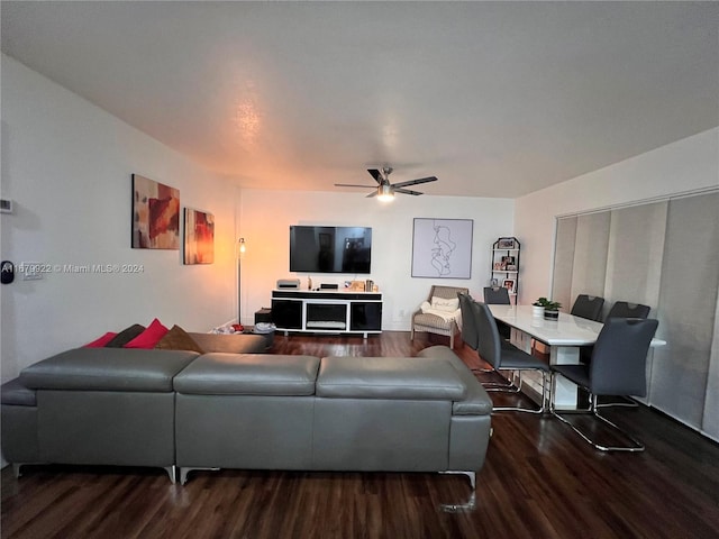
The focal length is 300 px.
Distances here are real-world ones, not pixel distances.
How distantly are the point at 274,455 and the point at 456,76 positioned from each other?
2.44 meters

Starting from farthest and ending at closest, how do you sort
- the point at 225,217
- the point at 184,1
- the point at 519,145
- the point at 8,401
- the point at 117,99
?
the point at 225,217 > the point at 519,145 > the point at 117,99 > the point at 8,401 > the point at 184,1

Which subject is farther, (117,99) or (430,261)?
(430,261)

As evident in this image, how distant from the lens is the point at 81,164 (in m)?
2.31

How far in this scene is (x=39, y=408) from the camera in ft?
5.24

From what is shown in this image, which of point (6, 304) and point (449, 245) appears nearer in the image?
point (6, 304)

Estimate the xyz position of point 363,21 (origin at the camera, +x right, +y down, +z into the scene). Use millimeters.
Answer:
(19, -1169, 1432)

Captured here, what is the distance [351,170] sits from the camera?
3965 millimetres

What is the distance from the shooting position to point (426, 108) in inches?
89.0

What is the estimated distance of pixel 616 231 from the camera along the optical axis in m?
3.38

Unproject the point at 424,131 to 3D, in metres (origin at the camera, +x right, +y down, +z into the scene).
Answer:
(0.57, -1.22, 2.69)

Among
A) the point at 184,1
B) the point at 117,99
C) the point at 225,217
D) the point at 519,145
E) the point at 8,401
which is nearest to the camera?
the point at 184,1

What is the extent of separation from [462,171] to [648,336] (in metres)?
2.57

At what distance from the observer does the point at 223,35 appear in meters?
1.55

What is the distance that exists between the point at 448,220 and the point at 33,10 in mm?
5203

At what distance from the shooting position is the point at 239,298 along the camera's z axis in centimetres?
549

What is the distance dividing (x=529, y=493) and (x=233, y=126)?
11.3 ft

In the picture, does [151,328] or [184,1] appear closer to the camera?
[184,1]

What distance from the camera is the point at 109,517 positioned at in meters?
1.50

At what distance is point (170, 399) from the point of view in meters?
1.61

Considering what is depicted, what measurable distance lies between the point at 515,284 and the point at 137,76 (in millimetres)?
5654

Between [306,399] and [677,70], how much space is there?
2789 mm

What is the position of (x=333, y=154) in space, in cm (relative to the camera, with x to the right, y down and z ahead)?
(-29, -127, 335)
